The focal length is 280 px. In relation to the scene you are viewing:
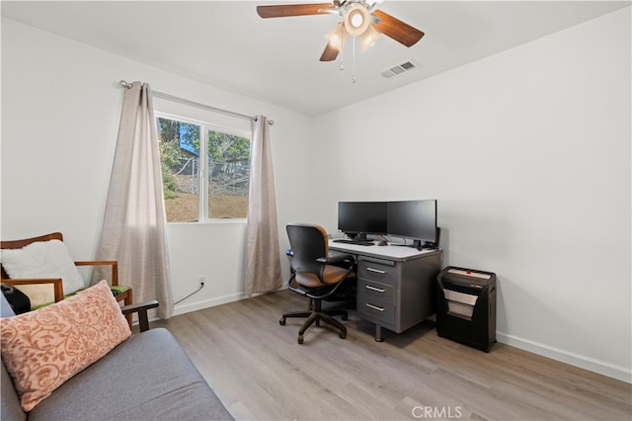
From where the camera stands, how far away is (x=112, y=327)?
1325 millimetres

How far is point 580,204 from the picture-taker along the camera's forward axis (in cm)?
200

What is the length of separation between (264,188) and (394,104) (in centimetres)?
181

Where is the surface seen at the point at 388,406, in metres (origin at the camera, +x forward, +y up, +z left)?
(1.58, -1.12, -0.41)

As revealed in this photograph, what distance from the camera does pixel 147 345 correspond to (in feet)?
4.44

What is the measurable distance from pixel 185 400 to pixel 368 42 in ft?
6.44

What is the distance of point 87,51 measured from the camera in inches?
92.7

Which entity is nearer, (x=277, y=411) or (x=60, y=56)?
(x=277, y=411)

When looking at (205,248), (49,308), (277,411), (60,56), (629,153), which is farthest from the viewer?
(205,248)

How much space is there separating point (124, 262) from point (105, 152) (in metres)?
0.99

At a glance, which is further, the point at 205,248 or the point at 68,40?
the point at 205,248

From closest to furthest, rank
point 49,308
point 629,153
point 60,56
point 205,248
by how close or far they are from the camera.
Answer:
1. point 49,308
2. point 629,153
3. point 60,56
4. point 205,248

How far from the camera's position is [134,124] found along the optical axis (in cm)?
251

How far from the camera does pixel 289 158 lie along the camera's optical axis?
3.84 metres

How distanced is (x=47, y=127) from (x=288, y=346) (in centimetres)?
259

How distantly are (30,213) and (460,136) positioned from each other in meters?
3.66

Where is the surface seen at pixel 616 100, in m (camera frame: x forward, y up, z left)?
(1.88, 0.75, -2.04)

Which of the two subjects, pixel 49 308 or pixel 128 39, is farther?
pixel 128 39

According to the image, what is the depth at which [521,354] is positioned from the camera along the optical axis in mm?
2162

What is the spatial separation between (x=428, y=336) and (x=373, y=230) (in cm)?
114

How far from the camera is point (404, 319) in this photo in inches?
89.3

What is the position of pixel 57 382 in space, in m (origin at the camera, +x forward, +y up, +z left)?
(1.04, -0.65, 0.97)

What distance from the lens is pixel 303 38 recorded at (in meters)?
2.19
